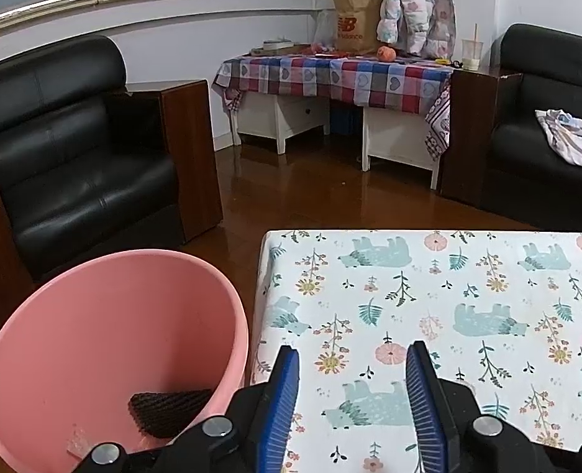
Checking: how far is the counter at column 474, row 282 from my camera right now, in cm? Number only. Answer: 31.6
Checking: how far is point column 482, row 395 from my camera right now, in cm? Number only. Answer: 21.8
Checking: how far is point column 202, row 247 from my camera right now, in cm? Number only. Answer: 131.1
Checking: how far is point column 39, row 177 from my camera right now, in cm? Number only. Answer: 111.0
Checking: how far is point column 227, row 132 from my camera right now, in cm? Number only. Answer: 221.4
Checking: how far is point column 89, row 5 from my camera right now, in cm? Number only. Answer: 126.6
